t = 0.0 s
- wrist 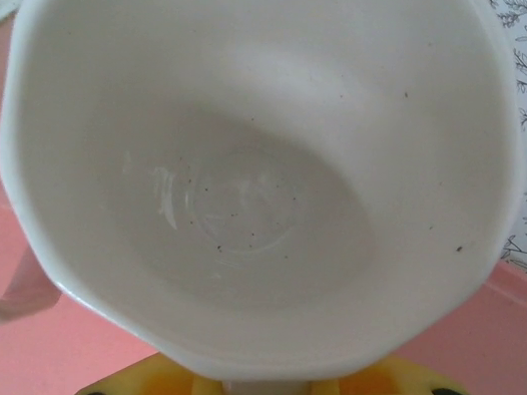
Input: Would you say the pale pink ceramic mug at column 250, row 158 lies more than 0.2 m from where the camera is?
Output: no
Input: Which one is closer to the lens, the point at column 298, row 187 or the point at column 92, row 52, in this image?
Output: the point at column 92, row 52
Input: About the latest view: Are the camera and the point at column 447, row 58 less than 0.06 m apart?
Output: no
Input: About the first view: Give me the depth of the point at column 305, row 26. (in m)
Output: around 0.096 m
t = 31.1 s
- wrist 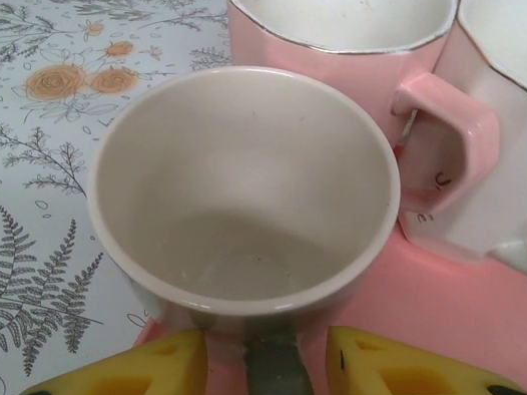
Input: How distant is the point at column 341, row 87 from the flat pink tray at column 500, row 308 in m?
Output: around 0.142 m
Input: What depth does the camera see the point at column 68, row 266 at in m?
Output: around 0.196 m
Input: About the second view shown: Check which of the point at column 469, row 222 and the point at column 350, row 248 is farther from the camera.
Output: the point at column 469, row 222
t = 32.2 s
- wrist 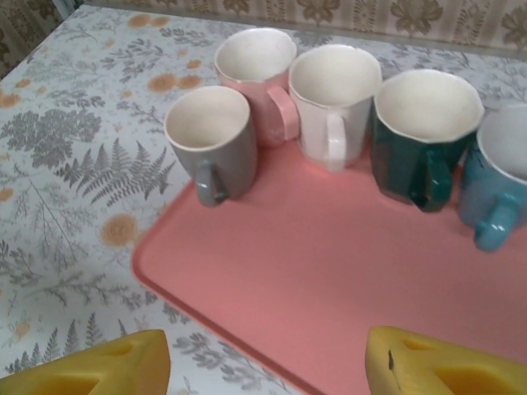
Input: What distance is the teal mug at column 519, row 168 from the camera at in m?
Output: around 0.338 m
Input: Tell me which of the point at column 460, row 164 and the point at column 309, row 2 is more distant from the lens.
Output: the point at column 309, row 2
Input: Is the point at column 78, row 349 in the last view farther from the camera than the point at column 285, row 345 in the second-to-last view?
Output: yes
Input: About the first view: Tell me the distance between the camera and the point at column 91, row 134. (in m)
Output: around 0.080 m
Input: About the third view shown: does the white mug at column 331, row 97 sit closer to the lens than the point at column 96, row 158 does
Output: yes
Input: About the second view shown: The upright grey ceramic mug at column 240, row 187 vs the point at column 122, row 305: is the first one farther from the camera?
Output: no
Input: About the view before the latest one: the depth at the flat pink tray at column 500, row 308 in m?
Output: around 0.188 m
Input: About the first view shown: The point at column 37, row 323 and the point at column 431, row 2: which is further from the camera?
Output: the point at column 37, row 323
